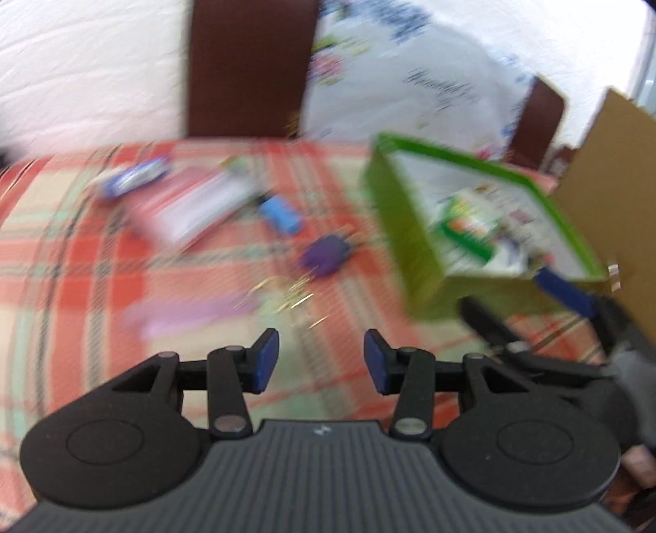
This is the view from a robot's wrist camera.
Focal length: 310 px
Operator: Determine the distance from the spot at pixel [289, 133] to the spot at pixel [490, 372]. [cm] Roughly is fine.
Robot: 42
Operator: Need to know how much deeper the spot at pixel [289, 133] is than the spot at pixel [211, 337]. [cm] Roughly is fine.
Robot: 23
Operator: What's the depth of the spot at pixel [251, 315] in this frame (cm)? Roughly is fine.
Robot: 21
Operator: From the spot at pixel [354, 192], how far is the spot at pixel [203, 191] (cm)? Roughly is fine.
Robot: 17
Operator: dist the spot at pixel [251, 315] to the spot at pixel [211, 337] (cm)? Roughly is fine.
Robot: 3
